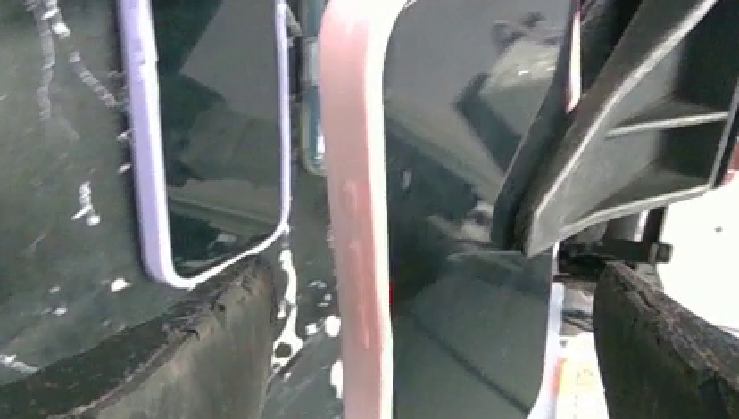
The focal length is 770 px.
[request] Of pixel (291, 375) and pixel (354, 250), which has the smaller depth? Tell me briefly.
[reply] Pixel (354, 250) is closest.
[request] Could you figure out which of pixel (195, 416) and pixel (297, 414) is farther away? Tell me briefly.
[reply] That's pixel (297, 414).
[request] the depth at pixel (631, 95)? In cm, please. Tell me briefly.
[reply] Depth: 18.6 cm.
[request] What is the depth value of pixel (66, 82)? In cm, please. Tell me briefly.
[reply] Approximately 25.5 cm.
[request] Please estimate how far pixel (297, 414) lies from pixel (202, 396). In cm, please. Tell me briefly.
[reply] Straight line: 33.0 cm.
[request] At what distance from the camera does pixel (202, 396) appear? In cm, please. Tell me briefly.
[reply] The depth is 10.1 cm.
